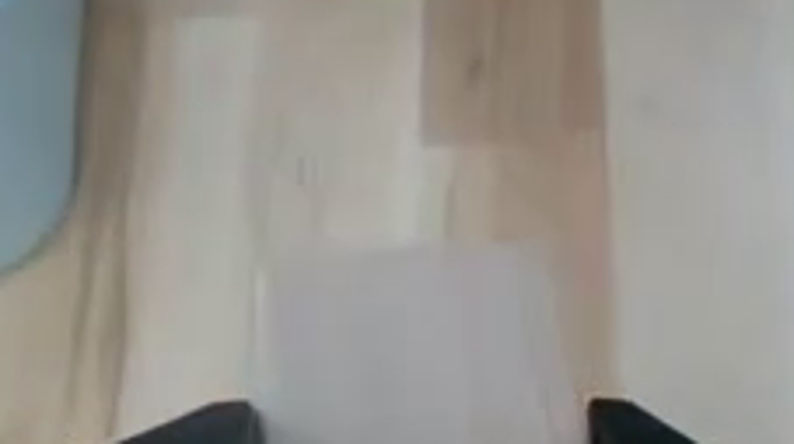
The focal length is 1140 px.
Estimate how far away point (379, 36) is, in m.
0.272
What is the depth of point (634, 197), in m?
0.237
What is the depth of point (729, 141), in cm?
23.7
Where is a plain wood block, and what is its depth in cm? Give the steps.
Pixel: (424, 424)
Endpoints: (265, 431), (586, 412)
Apparent span = sqrt((586 - 265)**2 + (431 - 412)**2) = 322 px
True span ~ 2.8 cm
Depth = focal length * true span / apparent span = 1140 * 2.8 / 322 = 9.9 cm
